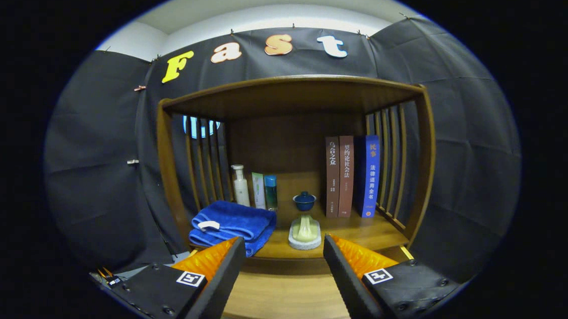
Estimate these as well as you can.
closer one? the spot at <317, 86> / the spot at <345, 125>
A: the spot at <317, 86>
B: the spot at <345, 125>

A

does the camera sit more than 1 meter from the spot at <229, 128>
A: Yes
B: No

B

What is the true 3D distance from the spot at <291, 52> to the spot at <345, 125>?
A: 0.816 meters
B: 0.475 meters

A

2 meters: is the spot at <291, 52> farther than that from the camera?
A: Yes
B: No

B

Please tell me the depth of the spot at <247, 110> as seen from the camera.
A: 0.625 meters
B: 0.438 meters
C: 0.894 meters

B

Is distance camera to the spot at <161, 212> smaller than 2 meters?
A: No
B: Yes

B

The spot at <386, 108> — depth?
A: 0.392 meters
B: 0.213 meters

A

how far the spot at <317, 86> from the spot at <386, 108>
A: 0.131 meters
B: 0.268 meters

B

